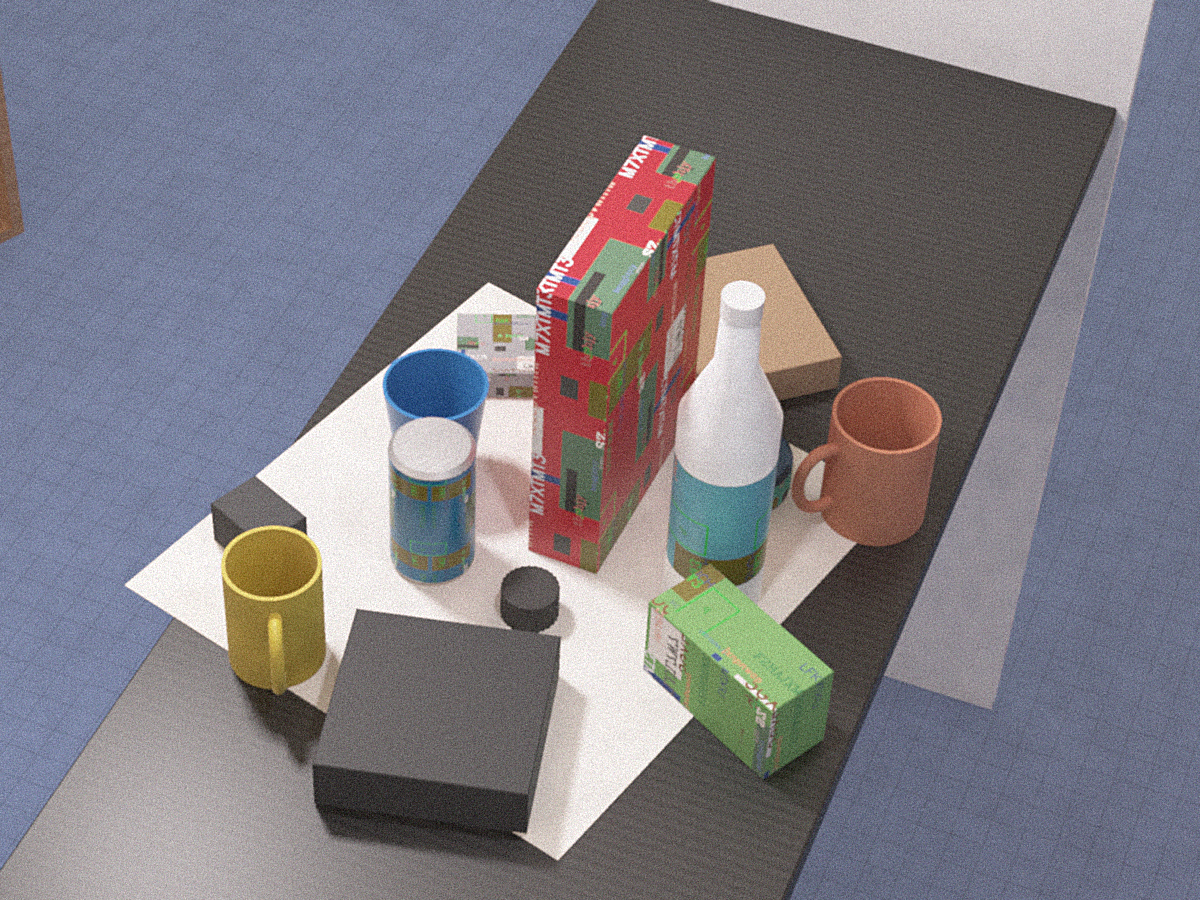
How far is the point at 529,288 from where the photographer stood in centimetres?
229.3

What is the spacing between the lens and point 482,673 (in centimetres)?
192.6

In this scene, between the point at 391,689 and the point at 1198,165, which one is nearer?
the point at 391,689

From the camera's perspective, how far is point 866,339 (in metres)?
2.265

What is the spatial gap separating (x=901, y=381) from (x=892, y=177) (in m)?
0.395

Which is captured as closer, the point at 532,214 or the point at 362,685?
the point at 362,685

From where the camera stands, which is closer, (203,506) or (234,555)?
(234,555)

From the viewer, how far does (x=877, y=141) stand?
2457mm

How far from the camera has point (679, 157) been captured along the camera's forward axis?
6.536ft

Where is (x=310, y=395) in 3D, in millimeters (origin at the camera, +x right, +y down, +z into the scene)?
(-376, -71, 3457)

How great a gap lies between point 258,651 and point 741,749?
0.358 m

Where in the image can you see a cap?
[529, 599]

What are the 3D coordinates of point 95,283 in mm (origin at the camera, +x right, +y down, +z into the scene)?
(-681, -225, 3593)

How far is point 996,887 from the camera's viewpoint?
295.1 centimetres

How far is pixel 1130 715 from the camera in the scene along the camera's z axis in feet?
10.281

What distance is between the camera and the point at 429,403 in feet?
6.940

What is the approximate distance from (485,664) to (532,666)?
34 millimetres

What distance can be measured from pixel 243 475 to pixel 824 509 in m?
1.409
